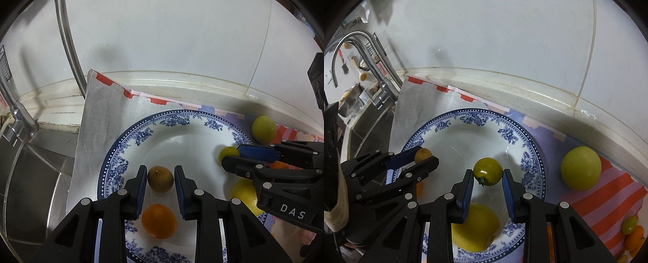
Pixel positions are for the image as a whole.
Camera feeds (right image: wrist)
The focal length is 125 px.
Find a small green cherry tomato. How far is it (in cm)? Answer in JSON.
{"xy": [488, 175], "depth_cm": 10.7}
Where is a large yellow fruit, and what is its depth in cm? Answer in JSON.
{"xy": [476, 229], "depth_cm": 7.7}
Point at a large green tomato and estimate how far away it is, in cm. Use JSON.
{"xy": [580, 168], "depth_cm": 9.1}
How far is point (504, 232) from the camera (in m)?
0.10
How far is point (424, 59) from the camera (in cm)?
21.7
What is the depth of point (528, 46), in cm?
9.6
